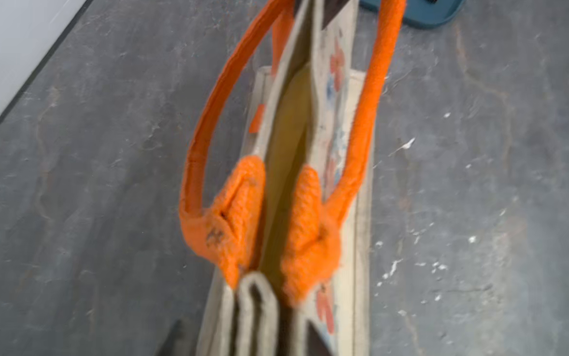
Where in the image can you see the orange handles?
[207,133]

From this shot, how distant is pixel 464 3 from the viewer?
0.432 metres

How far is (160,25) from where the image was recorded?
452mm

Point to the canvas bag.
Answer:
(332,78)

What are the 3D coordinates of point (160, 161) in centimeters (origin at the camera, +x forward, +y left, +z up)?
(37.8, 15.1, 1.9)

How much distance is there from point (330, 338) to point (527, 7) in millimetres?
439

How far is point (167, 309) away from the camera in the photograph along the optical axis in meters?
0.324

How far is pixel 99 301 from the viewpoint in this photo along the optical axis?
328mm

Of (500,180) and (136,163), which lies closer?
(500,180)

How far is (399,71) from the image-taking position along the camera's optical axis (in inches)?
15.87

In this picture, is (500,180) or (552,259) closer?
(552,259)

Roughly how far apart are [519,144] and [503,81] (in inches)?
2.92

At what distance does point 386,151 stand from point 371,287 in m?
0.134

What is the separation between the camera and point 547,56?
1.312 feet

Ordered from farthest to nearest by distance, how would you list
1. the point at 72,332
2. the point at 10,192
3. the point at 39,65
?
the point at 39,65 > the point at 10,192 > the point at 72,332

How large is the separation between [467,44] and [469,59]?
2.1 centimetres

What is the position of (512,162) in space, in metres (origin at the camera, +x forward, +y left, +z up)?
(0.360, -0.229, 0.018)

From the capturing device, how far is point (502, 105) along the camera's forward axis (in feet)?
1.254

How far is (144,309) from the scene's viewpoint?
324 mm
